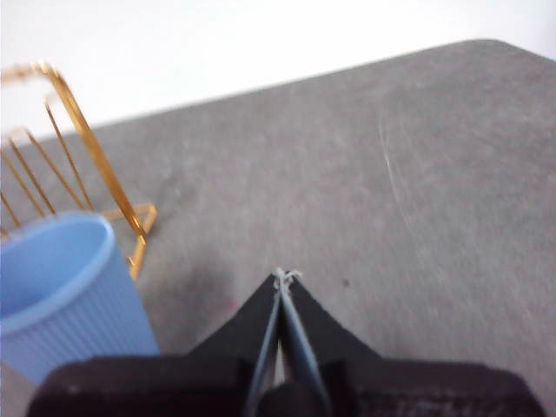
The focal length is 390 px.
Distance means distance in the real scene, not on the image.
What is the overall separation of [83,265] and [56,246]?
0.066 feet

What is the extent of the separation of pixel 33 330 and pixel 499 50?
713 mm

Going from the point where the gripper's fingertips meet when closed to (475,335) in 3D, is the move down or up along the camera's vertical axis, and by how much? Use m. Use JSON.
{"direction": "down", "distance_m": 0.048}

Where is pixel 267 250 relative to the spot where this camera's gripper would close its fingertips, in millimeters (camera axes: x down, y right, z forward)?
(8, -16, 217)

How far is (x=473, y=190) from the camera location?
351mm

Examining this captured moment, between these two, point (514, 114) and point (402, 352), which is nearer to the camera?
point (402, 352)

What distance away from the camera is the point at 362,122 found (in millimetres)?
515

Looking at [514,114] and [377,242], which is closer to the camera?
[377,242]

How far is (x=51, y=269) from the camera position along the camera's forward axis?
0.25 m

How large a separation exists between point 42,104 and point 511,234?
0.75 metres

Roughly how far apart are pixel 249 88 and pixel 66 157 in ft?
1.09

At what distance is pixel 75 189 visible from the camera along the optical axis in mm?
520

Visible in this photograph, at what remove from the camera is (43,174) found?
1.914ft

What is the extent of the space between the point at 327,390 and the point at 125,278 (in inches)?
7.16

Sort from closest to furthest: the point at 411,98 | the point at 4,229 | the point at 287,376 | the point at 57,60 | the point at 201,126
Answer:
the point at 287,376 → the point at 4,229 → the point at 411,98 → the point at 201,126 → the point at 57,60

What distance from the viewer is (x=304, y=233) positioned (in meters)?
0.35

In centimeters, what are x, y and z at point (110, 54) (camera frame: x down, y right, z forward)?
(-26.0, -29.6, 67.0)

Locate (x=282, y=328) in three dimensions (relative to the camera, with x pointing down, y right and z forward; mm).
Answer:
(35, -1, 113)

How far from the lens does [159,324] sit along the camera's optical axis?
295mm

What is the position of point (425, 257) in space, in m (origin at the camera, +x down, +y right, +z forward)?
(0.038, 0.106, 0.296)

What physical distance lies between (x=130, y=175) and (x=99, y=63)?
0.28 meters

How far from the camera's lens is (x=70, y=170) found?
1.876 ft

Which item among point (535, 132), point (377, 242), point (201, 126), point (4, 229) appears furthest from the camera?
point (201, 126)

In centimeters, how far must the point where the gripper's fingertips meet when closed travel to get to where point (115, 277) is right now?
12.5

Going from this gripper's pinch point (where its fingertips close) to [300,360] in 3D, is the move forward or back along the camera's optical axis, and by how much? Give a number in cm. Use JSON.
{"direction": "back", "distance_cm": 3.4}

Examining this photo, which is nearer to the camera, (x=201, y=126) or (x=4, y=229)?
(x=4, y=229)

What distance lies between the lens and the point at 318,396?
74 millimetres
